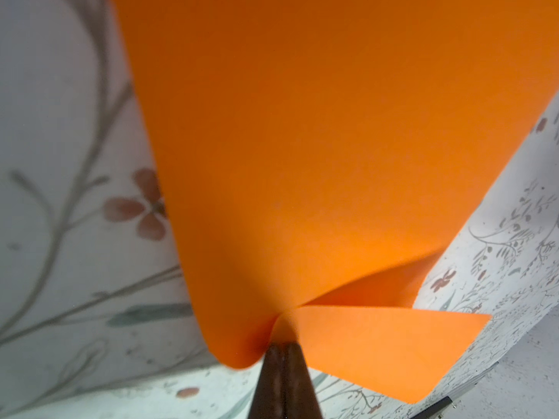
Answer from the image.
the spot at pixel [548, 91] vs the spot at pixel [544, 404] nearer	the spot at pixel [548, 91]
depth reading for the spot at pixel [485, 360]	17.0 inches
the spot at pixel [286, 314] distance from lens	3.4 inches
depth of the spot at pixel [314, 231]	2.7 inches
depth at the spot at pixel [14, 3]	1.2 inches
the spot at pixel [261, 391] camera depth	2.8 inches
